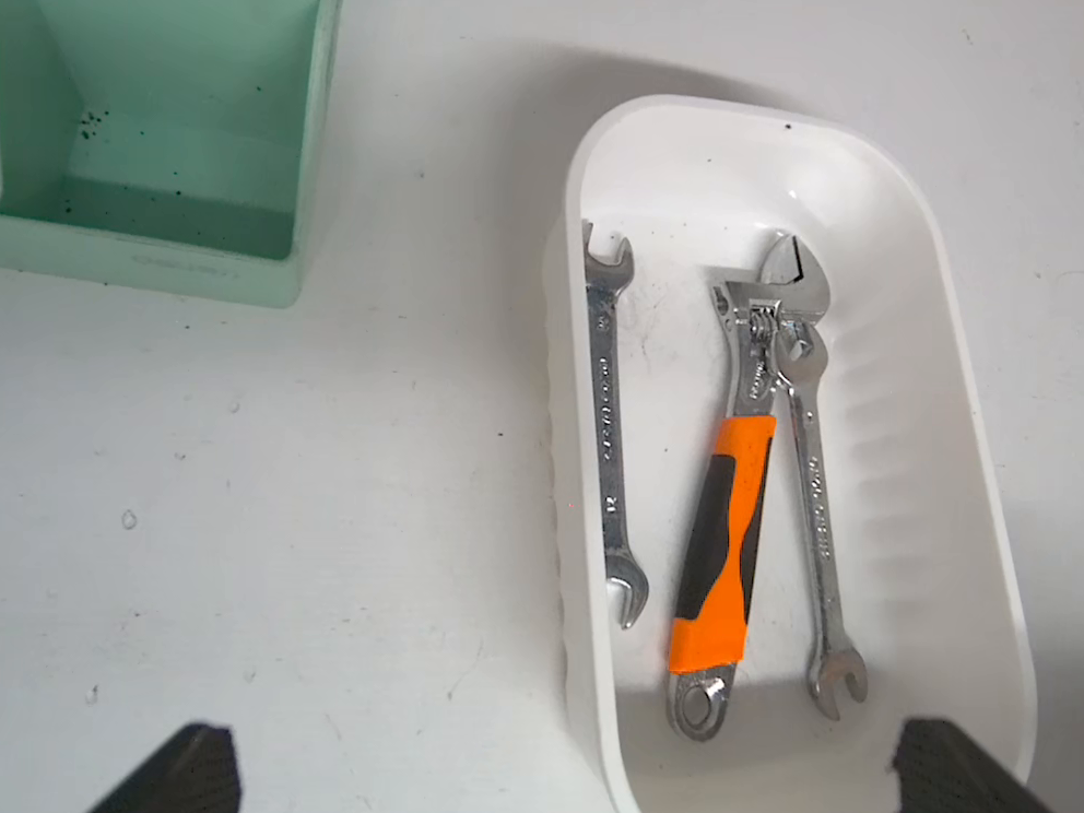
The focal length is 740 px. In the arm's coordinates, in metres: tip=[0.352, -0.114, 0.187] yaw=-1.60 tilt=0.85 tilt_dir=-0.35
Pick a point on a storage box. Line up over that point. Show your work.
Storage box: pixel (916, 502)
Where the gripper would land: (392, 657)
Offset right in the picture ≈ 0.198 m
Offset up in the picture ≈ 0.053 m
Picture right, in the arm's axes = (cos(yaw), sin(yaw)) = (cos(-1.60), sin(-1.60)) = (-0.029, -1.000)
Picture up, in the arm's axes = (-sin(yaw), cos(yaw)) = (1.000, -0.029)
Move = offset right × picture right + offset up × picture up = 0.198 × (-0.029, -1.000) + 0.053 × (1.000, -0.029) = (0.047, -0.200) m
Target = tip + move = (0.352, -0.114) + (0.047, -0.200) = (0.399, -0.314) m
Distance to move = √(0.047² + (-0.200)²) = 0.205 m
Lined up before moving (within 0.02 m)? 0.205 ≥ 0.02, so no
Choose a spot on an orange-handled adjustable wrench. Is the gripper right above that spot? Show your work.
Orange-handled adjustable wrench: pixel (720, 533)
Where the gripper would land: (392, 657)
Offset right in the picture ≈ 0.124 m
Offset up in the picture ≈ 0.042 m
Picture right, in the arm's axes = (cos(yaw), sin(yaw)) = (cos(-1.60), sin(-1.60)) = (-0.029, -1.000)
Picture up, in the arm's axes = (-sin(yaw), cos(yaw)) = (1.000, -0.029)
Move = offset right × picture right + offset up × picture up = 0.124 × (-0.029, -1.000) + 0.042 × (1.000, -0.029) = (0.038, -0.125) m
Target = tip + move = (0.352, -0.114) + (0.038, -0.125) = (0.390, -0.239) m
Distance to move = √(0.038² + (-0.125)²) = 0.131 m
Lined up (within 0.02 m)? 0.131 ≥ 0.02, so no
